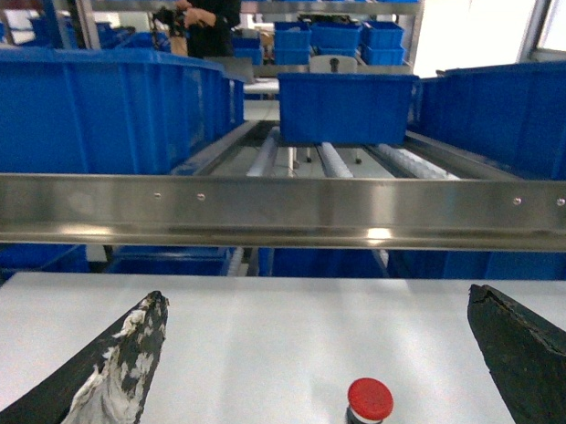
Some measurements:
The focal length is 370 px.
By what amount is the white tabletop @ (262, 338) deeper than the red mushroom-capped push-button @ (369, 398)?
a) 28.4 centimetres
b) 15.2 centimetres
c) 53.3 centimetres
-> b
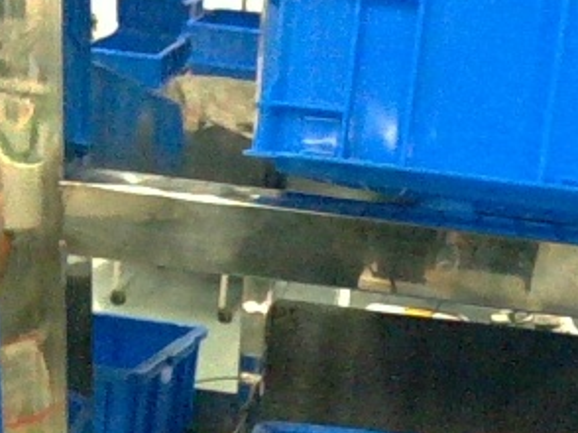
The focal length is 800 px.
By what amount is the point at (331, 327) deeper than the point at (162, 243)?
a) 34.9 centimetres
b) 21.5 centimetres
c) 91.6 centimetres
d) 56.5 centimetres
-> a
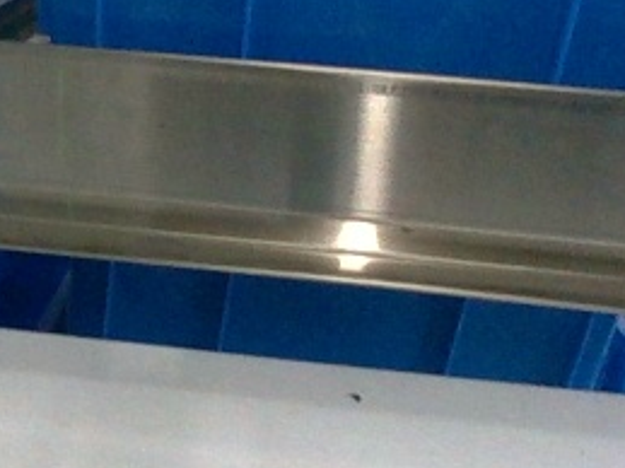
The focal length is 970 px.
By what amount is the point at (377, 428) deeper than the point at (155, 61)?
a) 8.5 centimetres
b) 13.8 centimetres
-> a
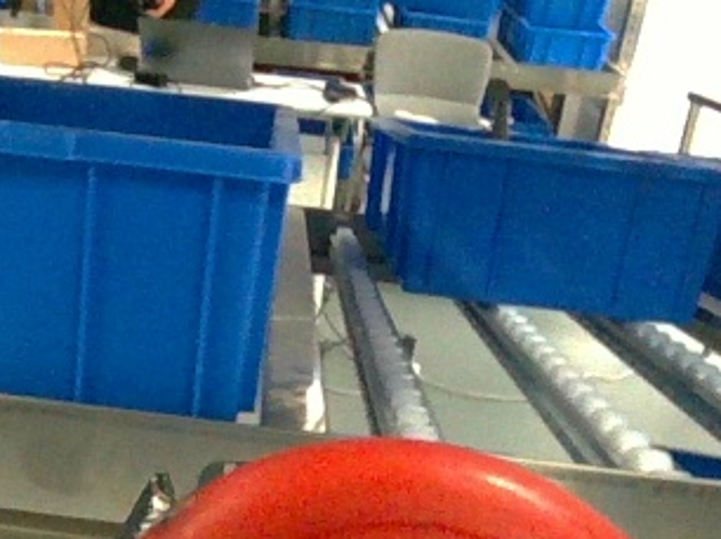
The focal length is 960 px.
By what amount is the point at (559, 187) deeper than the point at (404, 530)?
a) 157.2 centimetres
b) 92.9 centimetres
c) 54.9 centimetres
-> b
